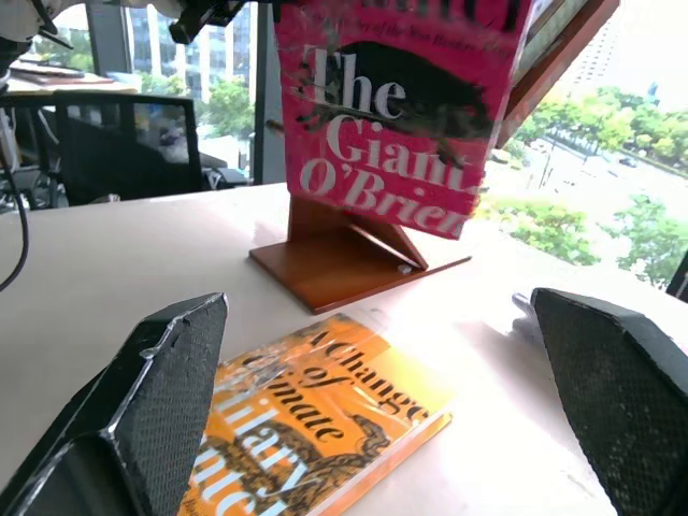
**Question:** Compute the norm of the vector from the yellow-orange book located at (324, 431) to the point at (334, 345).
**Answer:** approximately 3.6 inches

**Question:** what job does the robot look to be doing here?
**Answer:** It seems to be handling books around a wooden stand on a table.

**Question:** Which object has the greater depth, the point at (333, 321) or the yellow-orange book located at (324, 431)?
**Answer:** the point at (333, 321)

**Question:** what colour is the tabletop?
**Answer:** White or off-white

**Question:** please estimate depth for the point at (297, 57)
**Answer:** approximately 9.0 inches

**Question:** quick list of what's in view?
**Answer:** Two books, a wooden stand, a white table, black gripper fingers, a dark mesh chair back, part of another robot arm, and windows with trees outside.

